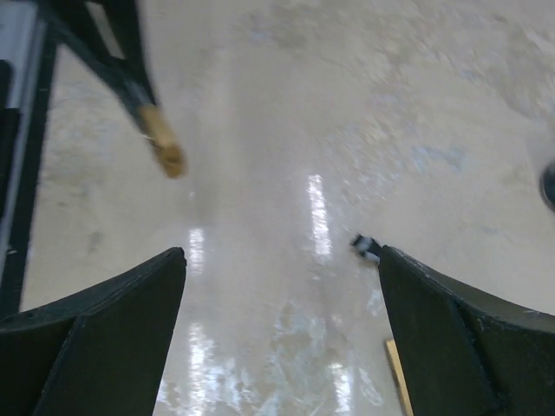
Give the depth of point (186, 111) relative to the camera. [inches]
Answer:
~15.6 in
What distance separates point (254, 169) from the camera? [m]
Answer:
~0.367 m
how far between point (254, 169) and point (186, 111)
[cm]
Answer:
~11.3 cm
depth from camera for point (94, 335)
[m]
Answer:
~0.077 m
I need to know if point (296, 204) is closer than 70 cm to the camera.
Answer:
Yes
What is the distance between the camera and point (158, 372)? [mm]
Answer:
~116 mm
